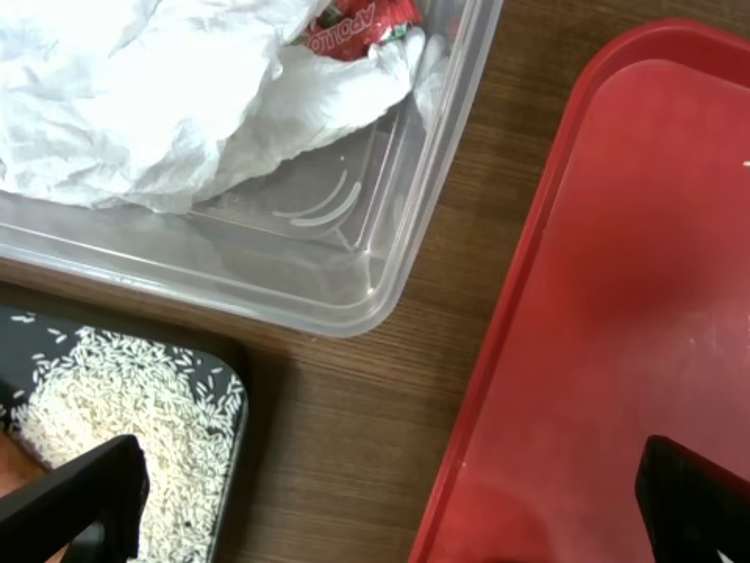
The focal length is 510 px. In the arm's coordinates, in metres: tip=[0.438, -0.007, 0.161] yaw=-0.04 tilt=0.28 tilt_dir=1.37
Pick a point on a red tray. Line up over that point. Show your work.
Red tray: pixel (696, 318)
Where the gripper would land: (379, 291)
Error right in the picture ≈ 0.171 m
Error up in the picture ≈ -0.013 m
Picture right, in the arm's axes = (cos(yaw), sin(yaw)) = (cos(-0.04), sin(-0.04)) = (0.999, -0.040)
Picture up, in the arm's axes = (-sin(yaw), cos(yaw)) = (0.040, 0.999)
Move = error right × picture right + error up × picture up = 0.171 × (0.999, -0.040) + (-0.013) × (0.040, 0.999) = (0.170, -0.020) m
Goal = tip + move = (0.438, -0.007) + (0.170, -0.020) = (0.608, -0.027) m
Length of the move = √(0.170² + (-0.020)²) = 0.171 m
Already lined up (within 0.02 m)? 0.171 ≥ 0.02, so no
